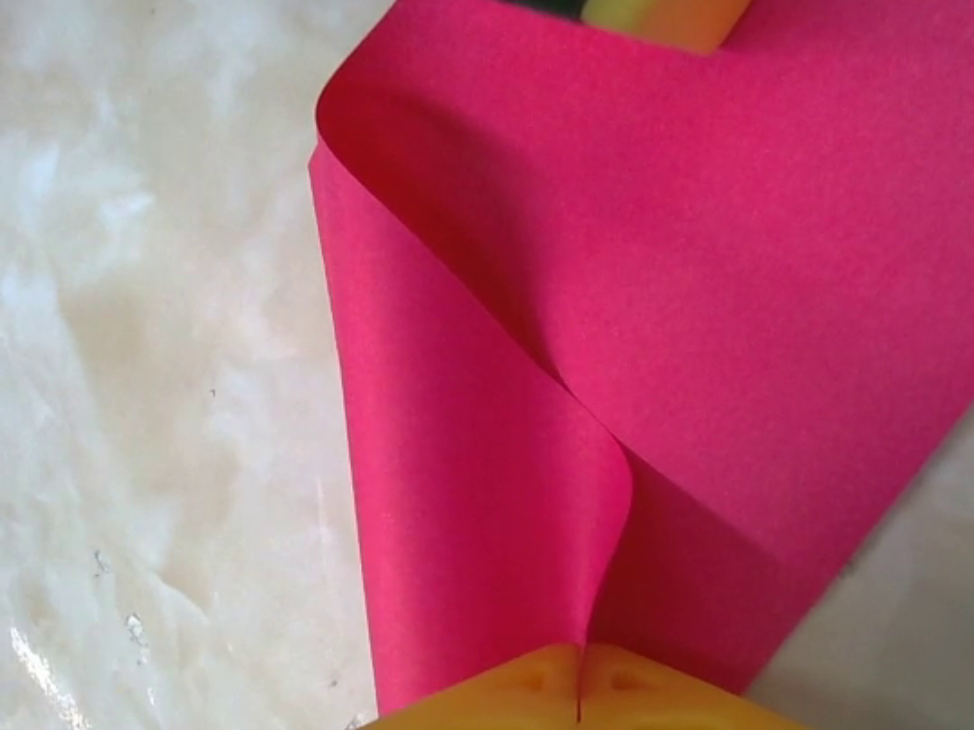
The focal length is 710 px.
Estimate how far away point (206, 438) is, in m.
0.125
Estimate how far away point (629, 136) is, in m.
0.088
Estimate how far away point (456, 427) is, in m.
0.097
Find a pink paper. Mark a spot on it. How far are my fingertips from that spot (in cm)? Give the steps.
Where the fingertips would meet: at (583, 680), depth ≈ 9.3 cm
Pink paper: at (736, 273), depth ≈ 8.3 cm
Forward = object depth − fingertip depth = 8.3 − 9.3 = -1.0 cm
Right of the fingertips ≈ 1.8 cm
Down from the fingertips ≈ -5.1 cm
Distance = √(forward² + right² + down²) = √((-1.0)² + 1.8² + (-5.1)²) = 5.5 cm
